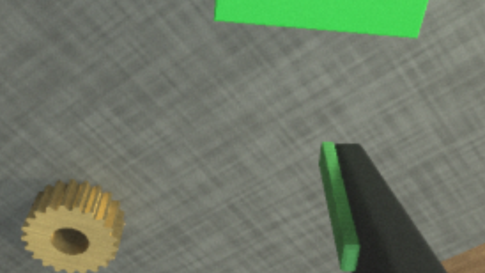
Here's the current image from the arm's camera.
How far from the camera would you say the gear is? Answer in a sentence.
Relative to the camera, the gear sits at a depth of 195 millimeters.
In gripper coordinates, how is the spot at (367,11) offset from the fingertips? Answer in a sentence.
The TCP reaches the spot at (367,11) after a tool-frame translation of 54 millimeters right, 8 millimeters up and 45 millimeters forward.
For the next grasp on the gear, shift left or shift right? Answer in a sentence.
To grasp the gear, the jaws have to slide left.
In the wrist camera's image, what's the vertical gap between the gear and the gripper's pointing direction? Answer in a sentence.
Viewed through the wrist-mounted camera, the gear is displaced vertically from the gripper's boresight by 78 millimeters down.
